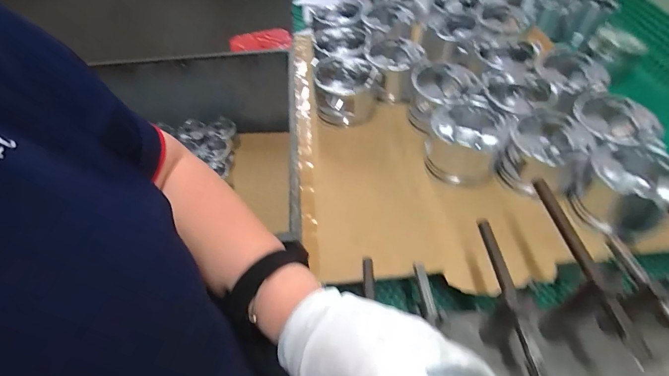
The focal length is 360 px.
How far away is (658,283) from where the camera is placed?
312 millimetres

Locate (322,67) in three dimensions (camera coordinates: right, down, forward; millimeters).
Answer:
(-21, -211, 638)

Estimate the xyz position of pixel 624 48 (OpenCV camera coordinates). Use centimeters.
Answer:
(67.0, -32.2, 84.1)

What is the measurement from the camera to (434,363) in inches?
9.78

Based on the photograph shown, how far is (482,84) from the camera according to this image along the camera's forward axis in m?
0.56

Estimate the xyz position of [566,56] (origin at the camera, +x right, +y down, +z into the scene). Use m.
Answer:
(0.399, -0.226, 0.626)

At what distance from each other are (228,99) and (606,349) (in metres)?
1.27

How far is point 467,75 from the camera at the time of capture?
0.60 metres

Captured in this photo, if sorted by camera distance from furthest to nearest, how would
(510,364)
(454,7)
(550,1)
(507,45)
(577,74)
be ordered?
1. (550,1)
2. (454,7)
3. (507,45)
4. (577,74)
5. (510,364)

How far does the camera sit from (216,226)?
31.3cm

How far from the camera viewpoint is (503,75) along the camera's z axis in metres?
0.59

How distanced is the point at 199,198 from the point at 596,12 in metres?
1.13

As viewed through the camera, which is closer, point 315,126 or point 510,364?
point 510,364

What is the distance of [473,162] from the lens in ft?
1.62

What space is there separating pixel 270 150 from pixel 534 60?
97.1cm

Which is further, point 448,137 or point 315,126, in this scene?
point 315,126

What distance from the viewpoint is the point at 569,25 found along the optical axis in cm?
100.4

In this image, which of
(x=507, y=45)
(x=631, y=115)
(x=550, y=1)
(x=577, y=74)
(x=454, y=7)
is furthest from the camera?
(x=550, y=1)

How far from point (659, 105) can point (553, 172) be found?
63.3 centimetres

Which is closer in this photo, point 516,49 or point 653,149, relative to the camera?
point 653,149

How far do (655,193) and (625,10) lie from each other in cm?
76.0

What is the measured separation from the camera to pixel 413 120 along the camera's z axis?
2.034ft

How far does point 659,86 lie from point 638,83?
38 millimetres
